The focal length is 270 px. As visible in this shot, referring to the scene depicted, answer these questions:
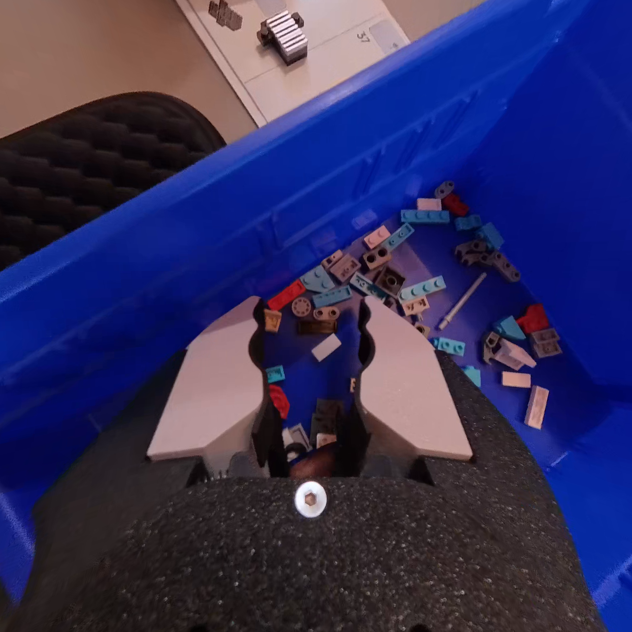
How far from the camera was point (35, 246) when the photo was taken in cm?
13.5

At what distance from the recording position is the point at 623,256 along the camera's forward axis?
0.12 meters

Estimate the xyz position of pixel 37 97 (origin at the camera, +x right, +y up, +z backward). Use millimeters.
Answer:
(-171, 134, -162)

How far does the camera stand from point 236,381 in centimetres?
8.0

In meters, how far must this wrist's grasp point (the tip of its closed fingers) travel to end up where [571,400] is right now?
0.18

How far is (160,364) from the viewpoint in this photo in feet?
0.48

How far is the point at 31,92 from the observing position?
162 mm

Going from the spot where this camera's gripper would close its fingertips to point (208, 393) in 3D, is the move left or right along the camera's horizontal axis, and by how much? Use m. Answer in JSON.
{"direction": "left", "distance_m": 0.029}

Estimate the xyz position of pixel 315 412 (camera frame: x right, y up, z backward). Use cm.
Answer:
(0.0, -5.6, -15.3)

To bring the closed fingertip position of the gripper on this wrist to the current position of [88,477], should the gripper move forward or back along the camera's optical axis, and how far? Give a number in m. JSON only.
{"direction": "back", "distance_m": 0.088}

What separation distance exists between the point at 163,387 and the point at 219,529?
4.4 cm

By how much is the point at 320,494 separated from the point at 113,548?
0.04m

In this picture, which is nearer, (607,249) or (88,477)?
(88,477)

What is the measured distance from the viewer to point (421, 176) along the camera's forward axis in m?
0.14

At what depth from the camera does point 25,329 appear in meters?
0.07

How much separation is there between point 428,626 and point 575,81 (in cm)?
18.1

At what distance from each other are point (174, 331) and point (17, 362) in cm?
5.0

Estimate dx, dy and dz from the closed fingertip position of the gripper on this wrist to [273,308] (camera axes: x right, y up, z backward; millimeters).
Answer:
(-23, -4, -13)

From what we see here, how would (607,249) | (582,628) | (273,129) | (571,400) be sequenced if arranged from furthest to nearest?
1. (571,400)
2. (607,249)
3. (273,129)
4. (582,628)

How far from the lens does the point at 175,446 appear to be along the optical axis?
0.06m

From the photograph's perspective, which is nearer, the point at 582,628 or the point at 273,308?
the point at 582,628

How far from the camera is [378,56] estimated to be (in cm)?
18.4

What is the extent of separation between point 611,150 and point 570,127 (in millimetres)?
19

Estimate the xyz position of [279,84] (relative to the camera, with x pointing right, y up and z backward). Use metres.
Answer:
(-0.024, 0.153, -0.176)

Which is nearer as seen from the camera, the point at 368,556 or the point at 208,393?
the point at 368,556

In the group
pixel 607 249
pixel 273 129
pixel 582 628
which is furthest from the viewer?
pixel 607 249

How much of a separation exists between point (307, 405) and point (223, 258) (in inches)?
3.91
